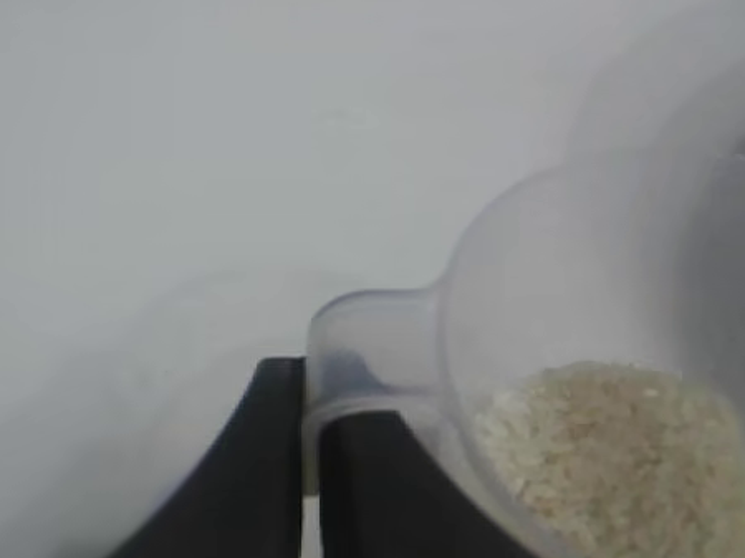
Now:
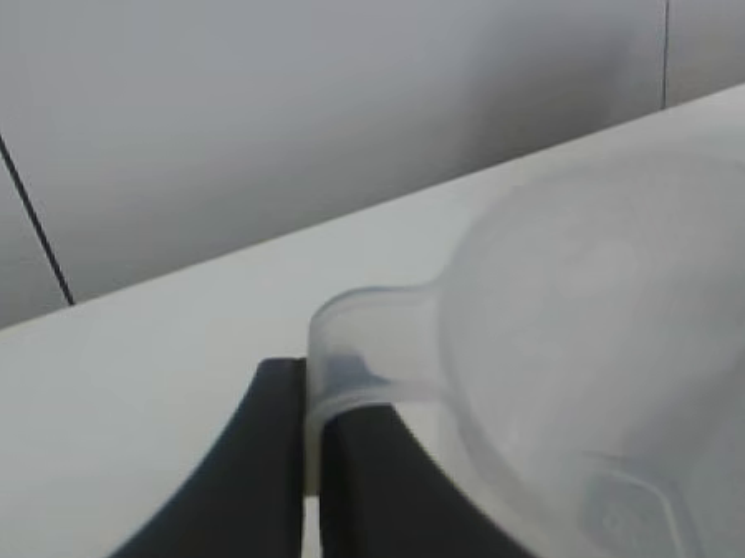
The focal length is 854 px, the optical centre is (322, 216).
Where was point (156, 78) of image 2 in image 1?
out of view
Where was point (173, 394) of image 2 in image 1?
[217, 50]
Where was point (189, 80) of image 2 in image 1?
out of view
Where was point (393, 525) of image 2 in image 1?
on the gripper
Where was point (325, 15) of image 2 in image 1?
out of view
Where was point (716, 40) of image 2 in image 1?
out of view
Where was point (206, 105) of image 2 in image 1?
out of view
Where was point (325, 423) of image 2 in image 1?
on the gripper
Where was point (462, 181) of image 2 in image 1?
out of view
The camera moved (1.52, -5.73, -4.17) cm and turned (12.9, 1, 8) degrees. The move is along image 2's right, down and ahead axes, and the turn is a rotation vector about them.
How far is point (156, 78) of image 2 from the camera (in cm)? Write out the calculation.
In image 1: out of view, so can't triangulate
Estimated depth ≈ 43.8 cm
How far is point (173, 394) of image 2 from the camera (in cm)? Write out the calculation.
In image 1: (217, 50)
Lens distortion: small
Corrected for the turn = (217, 50) rotated by (-12.9, -1, -8) degrees = (195, 261)
Shift in y = 261 − 394 = -133 px
Pixels from centre = 261 − 216 = 45 px
Depth = (focal length × move down − pixels from centre × move ahead) / shift = (854 × (-5.73) − 45 × (-4.17)) / (-133) = (-4893.42 − (-187.65)) / (-133) = -4705.77 / (-133) = 35.4 cm
